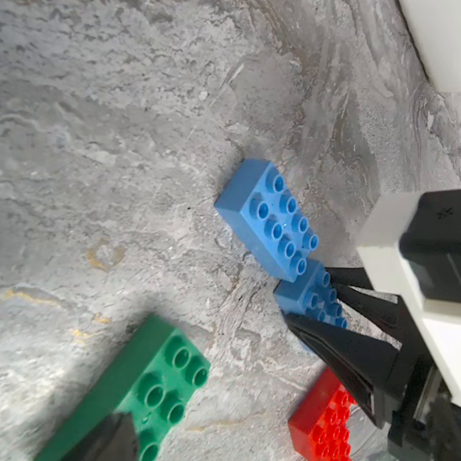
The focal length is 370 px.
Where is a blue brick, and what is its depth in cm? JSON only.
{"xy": [256, 205], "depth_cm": 18.0}
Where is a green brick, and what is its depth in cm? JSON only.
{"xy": [160, 368], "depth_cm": 15.2}
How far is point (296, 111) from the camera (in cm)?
22.6
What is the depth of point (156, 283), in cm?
16.7
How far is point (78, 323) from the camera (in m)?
0.14
